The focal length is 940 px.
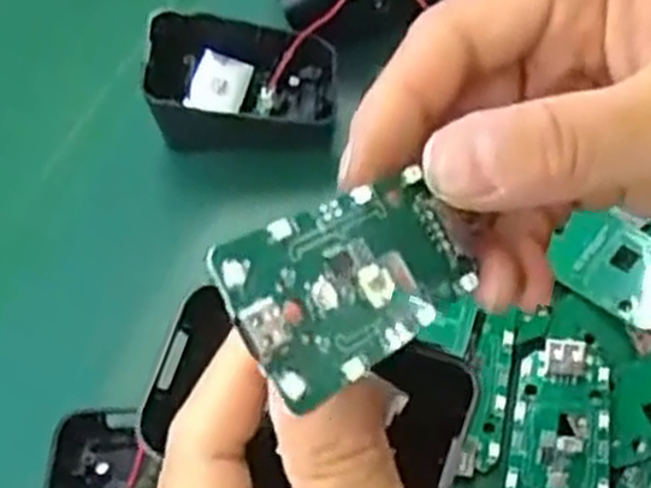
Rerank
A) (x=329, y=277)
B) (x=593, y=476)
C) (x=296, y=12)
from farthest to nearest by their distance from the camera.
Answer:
(x=296, y=12), (x=593, y=476), (x=329, y=277)

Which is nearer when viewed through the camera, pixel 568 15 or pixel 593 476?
pixel 568 15

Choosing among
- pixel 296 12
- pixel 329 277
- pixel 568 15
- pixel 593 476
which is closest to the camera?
pixel 329 277

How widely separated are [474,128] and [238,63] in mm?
189

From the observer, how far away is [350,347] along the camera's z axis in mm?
169

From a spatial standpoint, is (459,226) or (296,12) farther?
(296,12)

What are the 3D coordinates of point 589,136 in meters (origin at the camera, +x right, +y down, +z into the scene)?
(0.050, -0.021, 0.177)

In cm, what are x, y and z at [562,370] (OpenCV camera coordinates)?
(7.8, 4.2, 30.5)

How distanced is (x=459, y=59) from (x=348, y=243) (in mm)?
48

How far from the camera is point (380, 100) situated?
7.42 inches

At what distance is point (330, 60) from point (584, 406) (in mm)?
159

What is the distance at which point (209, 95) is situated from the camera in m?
0.35

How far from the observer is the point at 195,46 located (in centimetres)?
35.4

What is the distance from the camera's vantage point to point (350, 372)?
16.7cm

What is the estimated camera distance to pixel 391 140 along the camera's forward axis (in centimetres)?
18.8

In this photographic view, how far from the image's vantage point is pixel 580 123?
0.586 feet

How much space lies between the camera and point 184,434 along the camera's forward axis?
0.19 metres

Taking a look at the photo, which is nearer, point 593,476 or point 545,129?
point 545,129

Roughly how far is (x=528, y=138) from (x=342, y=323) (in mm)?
52

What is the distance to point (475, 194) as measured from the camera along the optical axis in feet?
0.61

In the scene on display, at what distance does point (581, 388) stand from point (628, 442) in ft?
0.07

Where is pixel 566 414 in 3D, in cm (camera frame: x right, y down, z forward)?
(7.8, 5.5, 30.0)

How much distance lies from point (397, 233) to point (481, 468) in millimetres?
138
